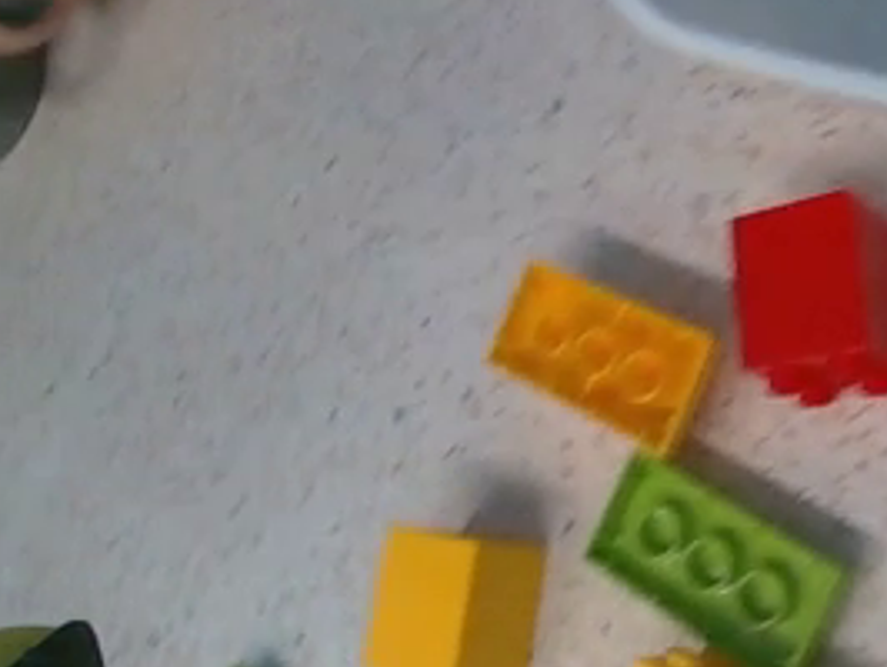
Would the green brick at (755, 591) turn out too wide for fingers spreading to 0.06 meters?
No
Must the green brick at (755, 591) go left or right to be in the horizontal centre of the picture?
Left
